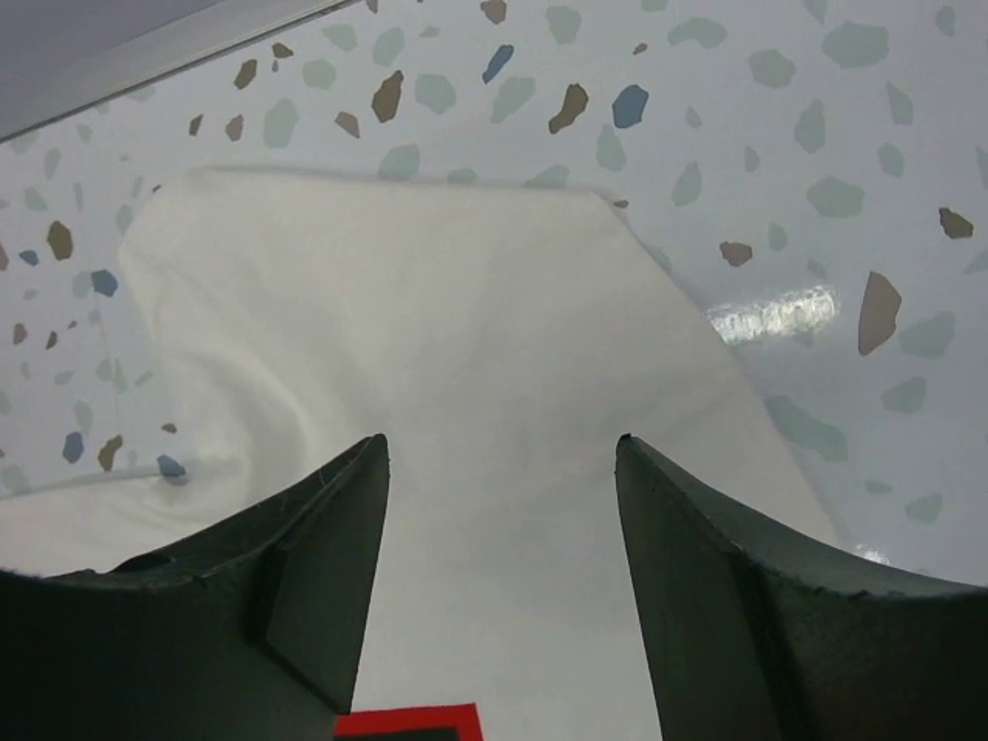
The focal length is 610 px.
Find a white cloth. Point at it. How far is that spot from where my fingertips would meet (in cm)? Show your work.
Where the fingertips would meet: pixel (500, 453), depth ≈ 14.9 cm
White cloth: pixel (499, 331), depth ≈ 23.5 cm
Ahead = object depth − fingertip depth = 23.5 − 14.9 = 8.6 cm
Right of the fingertips ≈ -0.1 cm
Down from the fingertips ≈ -3.7 cm
Distance = √(ahead² + right² + down²) = √(8.6² + (-0.1)² + (-3.7)²) = 9.4 cm
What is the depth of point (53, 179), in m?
0.283
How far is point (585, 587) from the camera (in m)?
0.232
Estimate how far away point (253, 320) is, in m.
0.261
